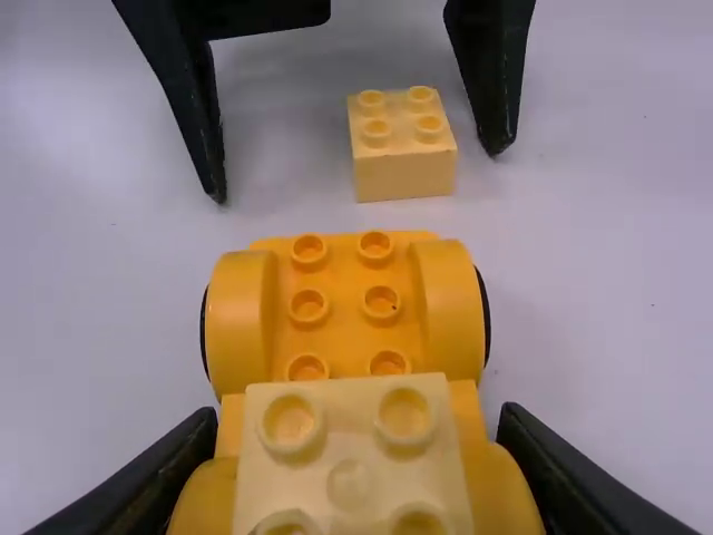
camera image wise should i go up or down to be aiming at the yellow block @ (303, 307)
up
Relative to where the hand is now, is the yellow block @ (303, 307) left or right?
left
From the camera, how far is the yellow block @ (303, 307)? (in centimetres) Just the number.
10
